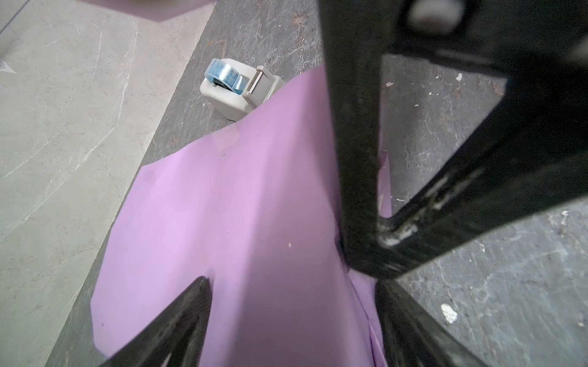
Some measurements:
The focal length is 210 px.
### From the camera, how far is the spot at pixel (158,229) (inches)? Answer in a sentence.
Seen from the camera, the spot at pixel (158,229) lies at a depth of 5.5 inches.

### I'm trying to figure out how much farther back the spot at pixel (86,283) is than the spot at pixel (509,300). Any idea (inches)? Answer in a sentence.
The spot at pixel (86,283) sits deeper in the scene than the spot at pixel (509,300), by 9.7 inches.

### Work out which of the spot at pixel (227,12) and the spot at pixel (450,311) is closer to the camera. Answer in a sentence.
The spot at pixel (227,12) and the spot at pixel (450,311) differ in depth, and the closer of them is the spot at pixel (450,311).

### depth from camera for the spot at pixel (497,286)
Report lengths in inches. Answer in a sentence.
The range from the camera to the spot at pixel (497,286) is 4.0 inches.

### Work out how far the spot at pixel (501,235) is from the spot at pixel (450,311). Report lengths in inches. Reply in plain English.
Straight-line distance, the spot at pixel (501,235) to the spot at pixel (450,311): 1.8 inches.

